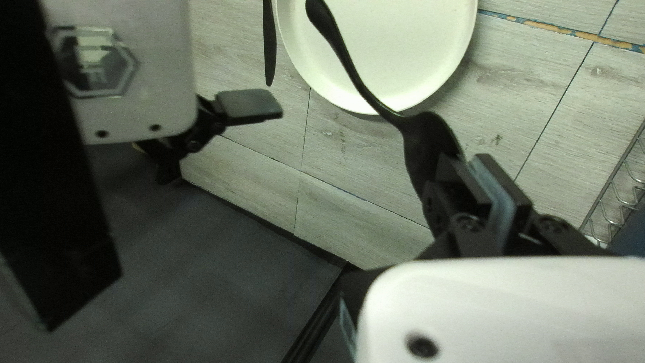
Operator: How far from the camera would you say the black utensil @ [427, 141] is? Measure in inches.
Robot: 6.3
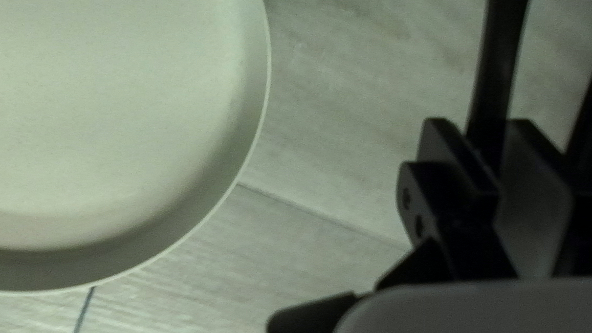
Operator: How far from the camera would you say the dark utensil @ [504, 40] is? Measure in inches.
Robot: 5.1
